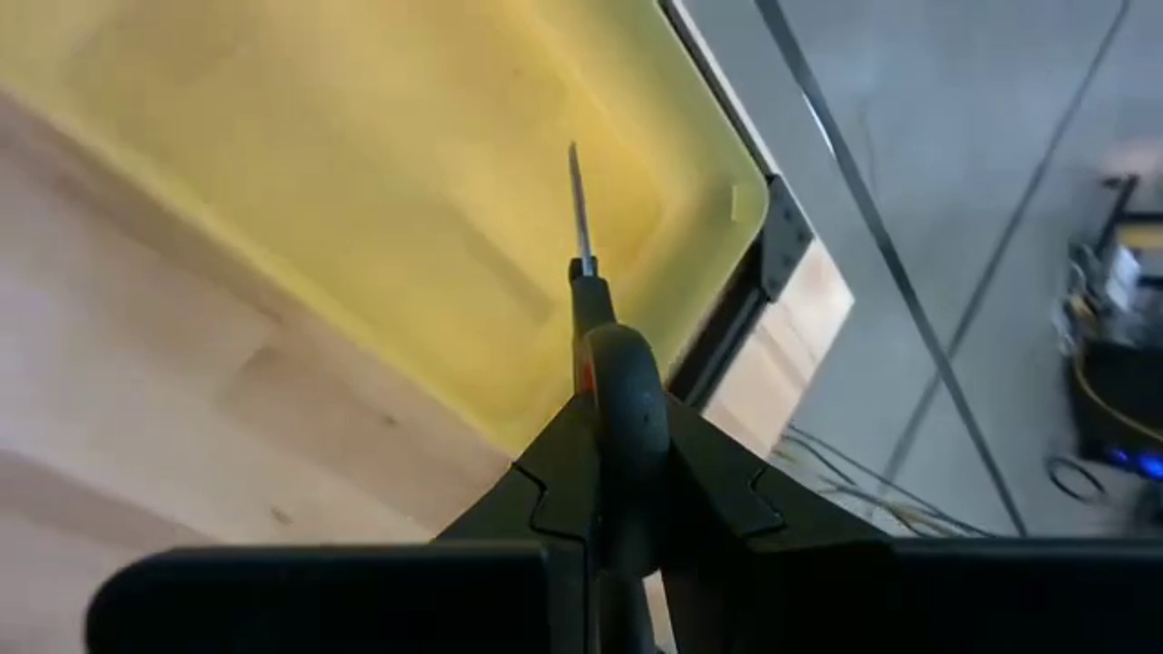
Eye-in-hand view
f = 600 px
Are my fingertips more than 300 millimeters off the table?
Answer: No.
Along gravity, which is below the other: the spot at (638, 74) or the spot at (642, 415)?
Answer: The spot at (638, 74).
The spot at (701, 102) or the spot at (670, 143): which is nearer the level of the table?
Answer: The spot at (670, 143).
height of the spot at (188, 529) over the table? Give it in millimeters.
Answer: Roughly 0 millimeters.
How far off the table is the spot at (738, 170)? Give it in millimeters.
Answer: Roughly 44 millimeters.
